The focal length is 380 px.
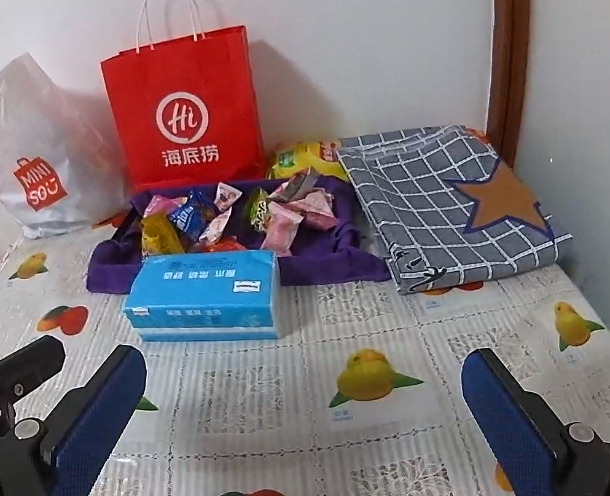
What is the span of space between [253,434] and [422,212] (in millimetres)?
360

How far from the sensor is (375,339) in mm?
369

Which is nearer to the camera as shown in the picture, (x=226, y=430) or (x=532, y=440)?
(x=532, y=440)

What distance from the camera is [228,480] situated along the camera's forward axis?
0.845ft

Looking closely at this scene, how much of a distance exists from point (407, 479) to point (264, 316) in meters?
0.20

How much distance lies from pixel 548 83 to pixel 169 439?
732mm

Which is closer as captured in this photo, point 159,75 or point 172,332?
point 172,332

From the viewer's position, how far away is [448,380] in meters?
0.32

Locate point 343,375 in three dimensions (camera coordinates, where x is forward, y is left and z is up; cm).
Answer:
(33.8, -3.6, -11.9)

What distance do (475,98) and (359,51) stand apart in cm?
25.4

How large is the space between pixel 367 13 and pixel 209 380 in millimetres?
599

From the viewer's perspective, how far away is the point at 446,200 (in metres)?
0.53

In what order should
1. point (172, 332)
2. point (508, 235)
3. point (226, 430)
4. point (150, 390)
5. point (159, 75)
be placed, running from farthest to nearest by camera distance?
point (159, 75)
point (508, 235)
point (172, 332)
point (150, 390)
point (226, 430)

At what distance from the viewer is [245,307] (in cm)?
34.6

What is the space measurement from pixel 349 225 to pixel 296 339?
16.3 cm

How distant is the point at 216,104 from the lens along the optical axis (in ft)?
1.72

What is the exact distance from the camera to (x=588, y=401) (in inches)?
10.46

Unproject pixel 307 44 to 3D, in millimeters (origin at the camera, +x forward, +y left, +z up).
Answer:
(580, -4, 346)

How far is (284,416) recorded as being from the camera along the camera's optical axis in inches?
11.91

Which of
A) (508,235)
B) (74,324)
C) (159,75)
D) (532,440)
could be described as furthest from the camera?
(159,75)

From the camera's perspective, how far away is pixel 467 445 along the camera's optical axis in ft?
0.86

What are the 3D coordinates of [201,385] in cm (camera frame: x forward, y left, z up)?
(33.8, 9.9, -13.2)

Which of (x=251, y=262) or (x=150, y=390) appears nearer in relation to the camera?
(x=150, y=390)
